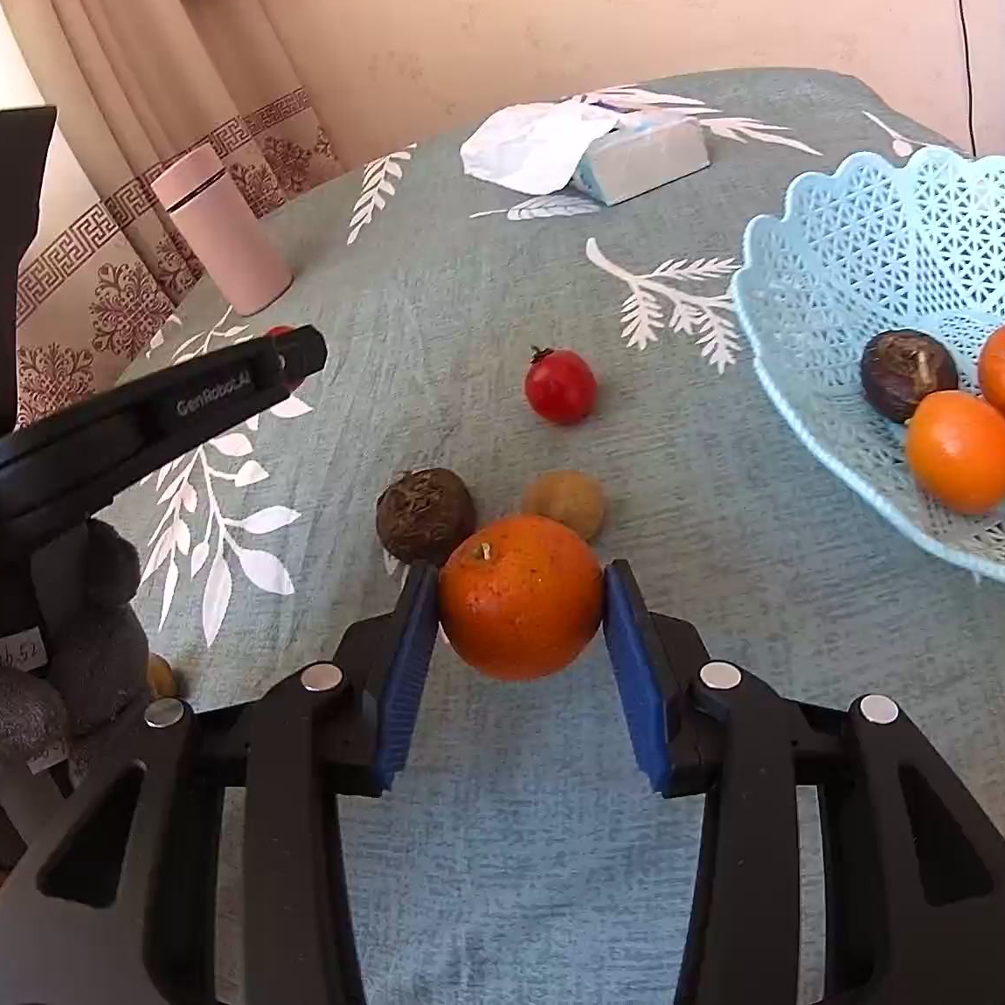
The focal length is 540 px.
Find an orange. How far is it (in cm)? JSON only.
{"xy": [519, 588], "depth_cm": 10.6}
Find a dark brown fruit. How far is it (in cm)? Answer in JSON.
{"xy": [903, 363], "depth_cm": 15.0}
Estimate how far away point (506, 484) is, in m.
0.212
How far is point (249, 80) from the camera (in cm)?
82.3
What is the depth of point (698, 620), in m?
0.149
